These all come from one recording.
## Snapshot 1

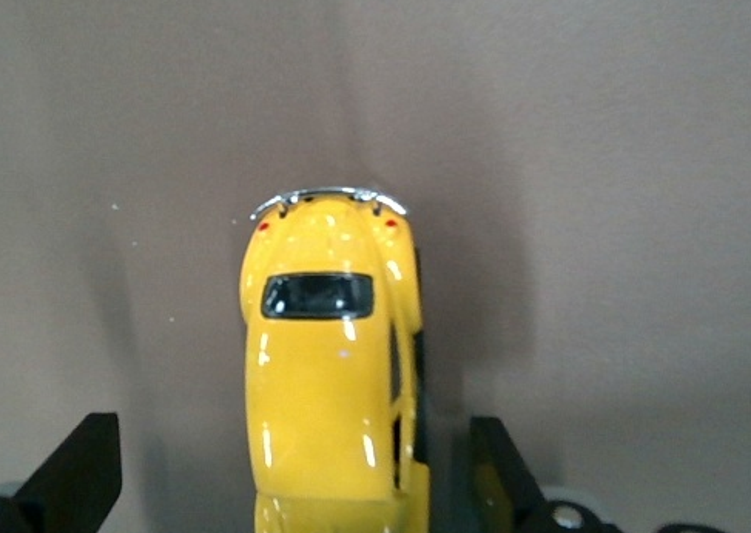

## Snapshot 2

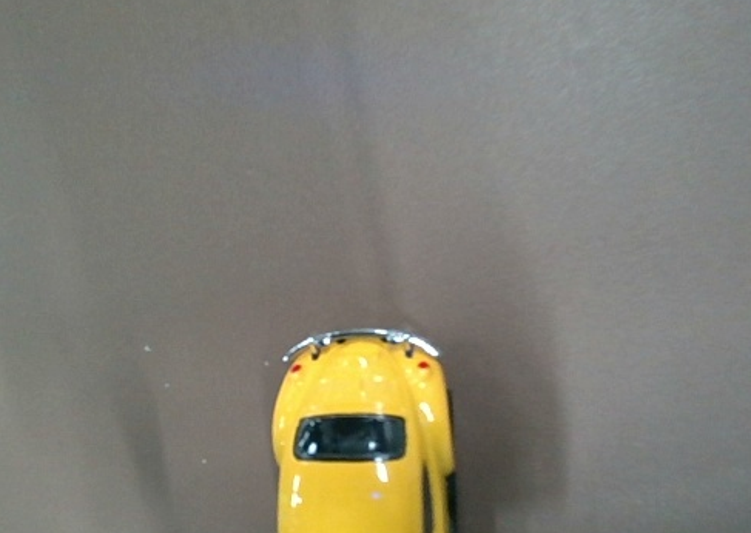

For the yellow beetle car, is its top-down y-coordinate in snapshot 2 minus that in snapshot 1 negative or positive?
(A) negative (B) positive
B
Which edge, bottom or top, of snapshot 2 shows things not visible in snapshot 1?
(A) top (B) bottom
A
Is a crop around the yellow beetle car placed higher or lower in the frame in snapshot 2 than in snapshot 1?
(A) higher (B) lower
B
